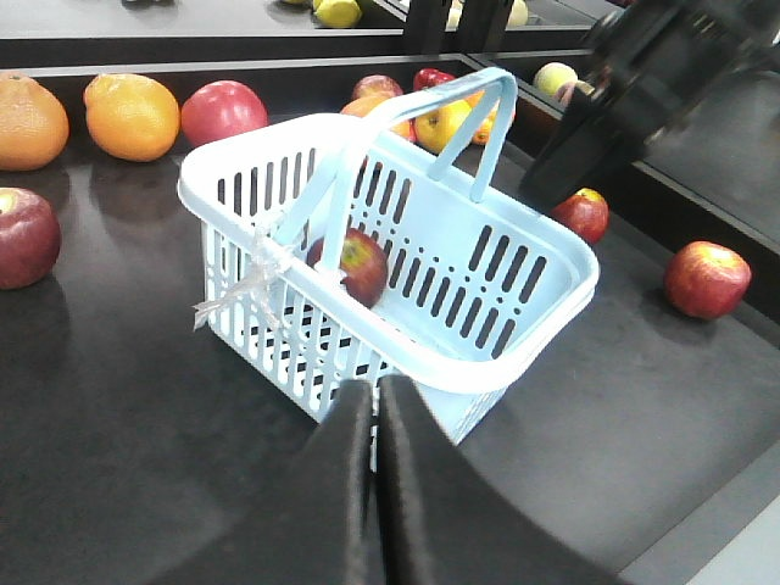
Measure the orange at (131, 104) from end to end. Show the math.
Real span ≈ 9.1 cm
Edges: (131, 73), (131, 160)
Span in the image = 160 - 73 = 87 px
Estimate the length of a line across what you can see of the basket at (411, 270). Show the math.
Real span ≈ 28.1 cm
Edges: (210, 323), (567, 230)
Span in the image = sqrt((567 - 210)^2 + (323 - 230)^2) = 369 px
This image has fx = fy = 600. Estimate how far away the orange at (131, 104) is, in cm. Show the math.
Depth = focal length * real span / span in the image = 600 * 9.1 / 87 = 62.8 cm
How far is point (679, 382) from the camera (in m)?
0.572
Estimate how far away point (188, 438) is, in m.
0.422
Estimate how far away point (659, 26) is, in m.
0.297
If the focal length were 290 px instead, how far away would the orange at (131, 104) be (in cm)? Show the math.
Depth = focal length * real span / span in the image = 290 * 9.1 / 87 = 30.3 cm
